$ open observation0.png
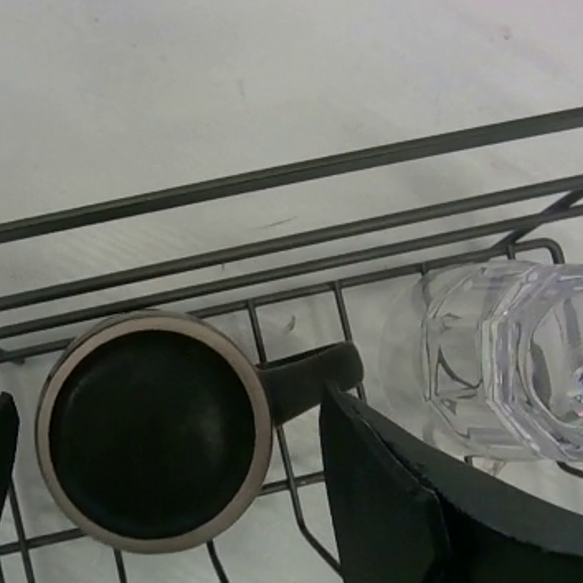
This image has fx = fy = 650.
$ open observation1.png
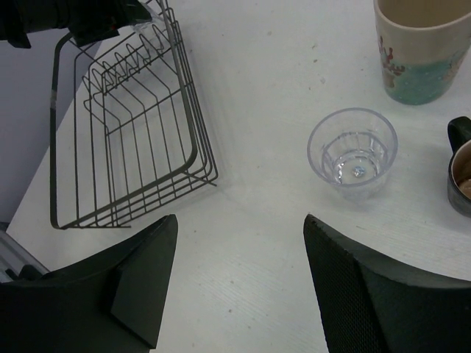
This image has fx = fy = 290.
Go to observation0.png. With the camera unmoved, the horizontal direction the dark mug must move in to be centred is right.
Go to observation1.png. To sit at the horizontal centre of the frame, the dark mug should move left.
